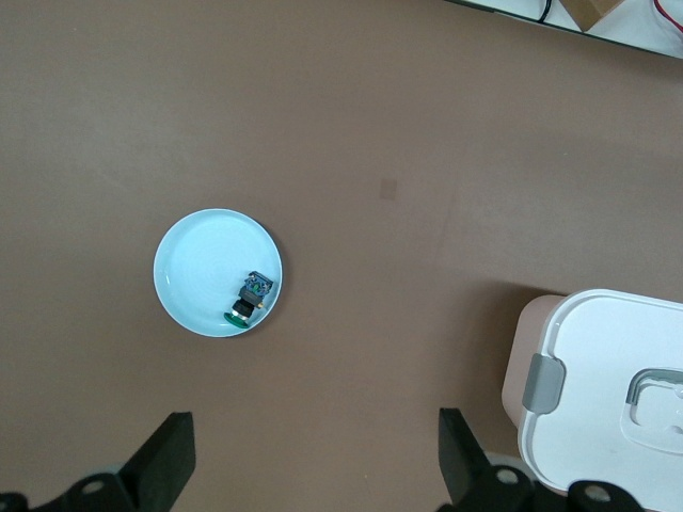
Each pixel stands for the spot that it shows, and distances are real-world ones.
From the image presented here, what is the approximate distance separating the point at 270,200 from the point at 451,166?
26.8 centimetres

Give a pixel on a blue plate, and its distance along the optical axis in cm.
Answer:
(196, 271), 60.5 cm

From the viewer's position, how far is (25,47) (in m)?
0.59

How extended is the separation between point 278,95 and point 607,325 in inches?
20.36

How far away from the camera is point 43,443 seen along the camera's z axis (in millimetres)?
620

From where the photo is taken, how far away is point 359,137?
59.9 cm

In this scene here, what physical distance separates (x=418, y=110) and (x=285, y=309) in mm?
350

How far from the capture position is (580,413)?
460 mm

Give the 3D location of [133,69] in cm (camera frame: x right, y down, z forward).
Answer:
(-30.6, -27.7, 59.4)

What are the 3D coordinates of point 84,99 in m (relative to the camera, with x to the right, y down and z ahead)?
(-0.378, -0.234, 0.596)

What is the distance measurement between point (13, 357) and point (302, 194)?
498mm

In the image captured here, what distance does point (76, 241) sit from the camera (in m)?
0.61

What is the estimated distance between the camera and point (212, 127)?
1.963 ft

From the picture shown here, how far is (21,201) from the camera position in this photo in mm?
603

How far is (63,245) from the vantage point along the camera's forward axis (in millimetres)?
606
